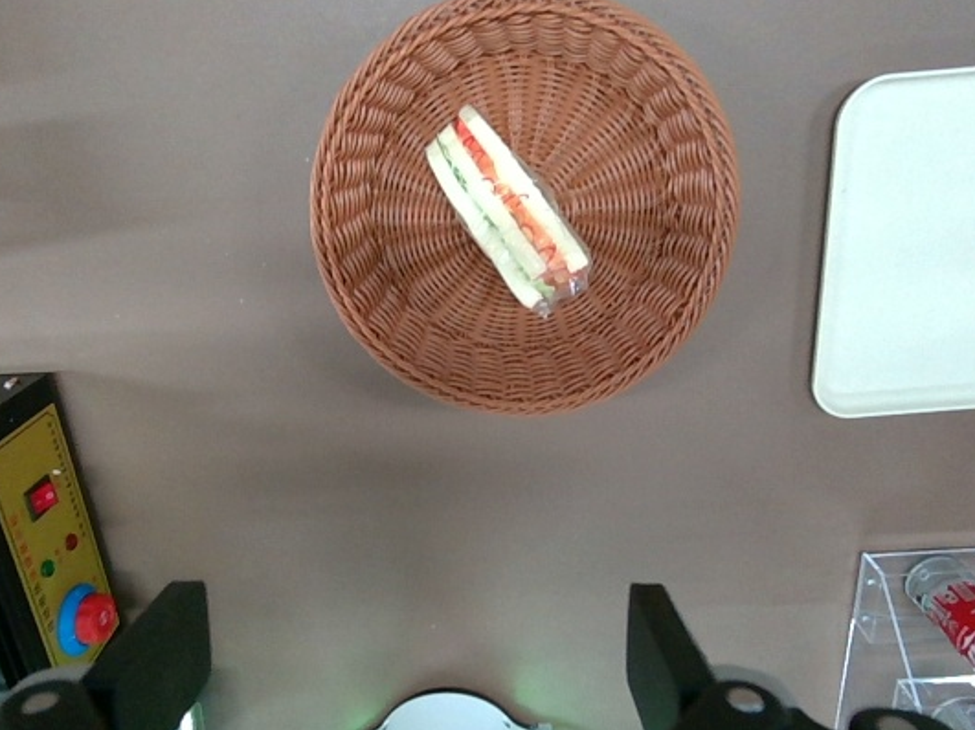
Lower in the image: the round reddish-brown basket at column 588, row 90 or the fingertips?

The fingertips

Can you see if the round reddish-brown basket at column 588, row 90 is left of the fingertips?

No

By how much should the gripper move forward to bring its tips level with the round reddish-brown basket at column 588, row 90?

0.367 m

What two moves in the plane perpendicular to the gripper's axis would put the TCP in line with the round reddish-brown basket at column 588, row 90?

0.092 m to the right and 0.186 m up

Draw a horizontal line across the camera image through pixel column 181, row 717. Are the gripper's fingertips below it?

No

